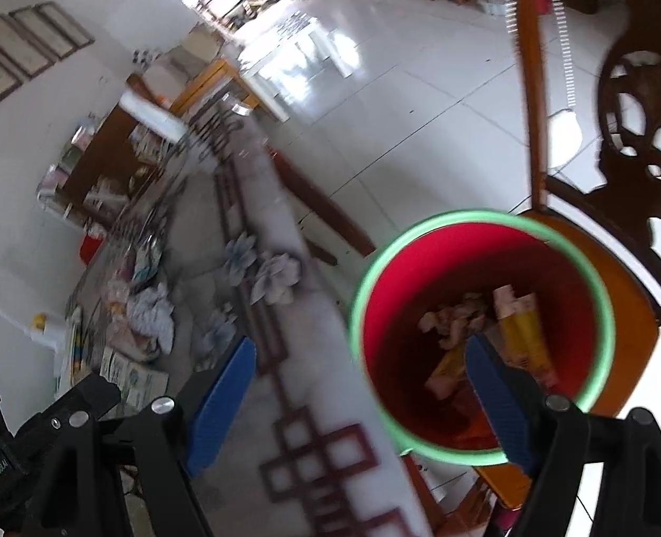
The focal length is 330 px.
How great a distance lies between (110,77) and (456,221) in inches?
116.64

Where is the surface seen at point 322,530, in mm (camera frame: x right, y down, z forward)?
(-11, 192, 181)

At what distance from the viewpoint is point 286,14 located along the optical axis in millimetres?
3419

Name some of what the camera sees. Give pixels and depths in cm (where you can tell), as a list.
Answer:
- carved dark wooden chair (649,132)
- counter (310,428): 22.4 cm

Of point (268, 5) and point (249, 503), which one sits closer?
point (249, 503)

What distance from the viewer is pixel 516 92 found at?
3.530 feet

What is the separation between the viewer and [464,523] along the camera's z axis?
25.1 centimetres

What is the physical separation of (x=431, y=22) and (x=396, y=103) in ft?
2.91

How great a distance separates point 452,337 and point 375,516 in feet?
0.89

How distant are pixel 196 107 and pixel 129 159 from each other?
1.39 meters

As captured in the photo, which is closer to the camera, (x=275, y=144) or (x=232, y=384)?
(x=232, y=384)

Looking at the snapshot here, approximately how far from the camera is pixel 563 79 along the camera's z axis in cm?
95.9

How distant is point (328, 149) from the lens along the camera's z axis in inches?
61.35

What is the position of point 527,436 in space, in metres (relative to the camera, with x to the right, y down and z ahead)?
(0.046, 0.042, 0.060)

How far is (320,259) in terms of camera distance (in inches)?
46.76

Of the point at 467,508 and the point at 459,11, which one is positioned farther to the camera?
the point at 459,11

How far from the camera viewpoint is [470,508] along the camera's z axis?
0.956 feet

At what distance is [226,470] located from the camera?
251mm
